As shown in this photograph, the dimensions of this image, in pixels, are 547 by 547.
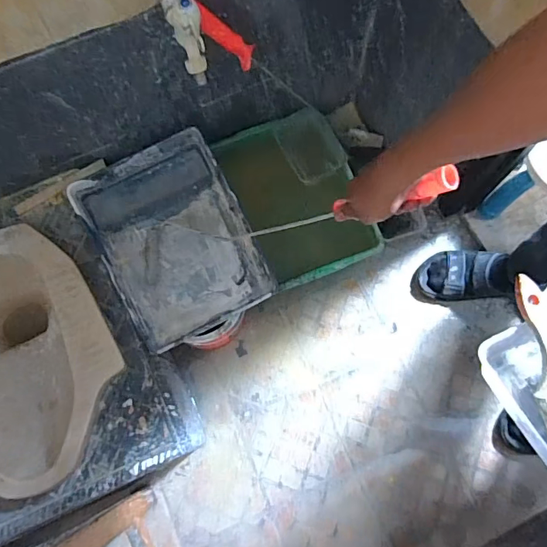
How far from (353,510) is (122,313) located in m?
0.628

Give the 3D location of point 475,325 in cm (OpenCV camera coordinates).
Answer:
(46.1, 12.3, 105.3)

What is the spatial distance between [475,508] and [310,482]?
0.341 metres

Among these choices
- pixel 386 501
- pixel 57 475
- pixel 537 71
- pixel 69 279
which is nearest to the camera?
pixel 537 71

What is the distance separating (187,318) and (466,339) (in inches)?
24.80

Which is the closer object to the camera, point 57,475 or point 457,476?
point 57,475

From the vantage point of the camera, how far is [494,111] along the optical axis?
37.2 centimetres

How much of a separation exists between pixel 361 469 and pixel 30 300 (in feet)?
2.660

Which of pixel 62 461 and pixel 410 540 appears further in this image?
pixel 410 540

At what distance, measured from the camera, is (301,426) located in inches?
39.32

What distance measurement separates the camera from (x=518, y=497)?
0.936m

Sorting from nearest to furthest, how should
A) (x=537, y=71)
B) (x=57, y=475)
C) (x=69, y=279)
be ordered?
1. (x=537, y=71)
2. (x=57, y=475)
3. (x=69, y=279)

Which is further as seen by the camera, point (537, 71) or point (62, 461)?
point (62, 461)

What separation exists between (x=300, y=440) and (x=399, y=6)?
34.96 inches

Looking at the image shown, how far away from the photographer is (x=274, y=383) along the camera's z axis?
3.366 feet

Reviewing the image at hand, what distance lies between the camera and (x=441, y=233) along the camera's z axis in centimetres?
111.6

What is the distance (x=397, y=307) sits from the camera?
42.51 inches

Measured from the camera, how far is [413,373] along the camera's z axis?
1.028 meters

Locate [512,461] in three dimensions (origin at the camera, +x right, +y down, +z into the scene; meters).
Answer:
(0.499, 0.399, 0.956)

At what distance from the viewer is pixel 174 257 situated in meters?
0.901

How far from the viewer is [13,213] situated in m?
0.919

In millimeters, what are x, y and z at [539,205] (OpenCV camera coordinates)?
(623, -155, 1097)

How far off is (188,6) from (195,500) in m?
0.900
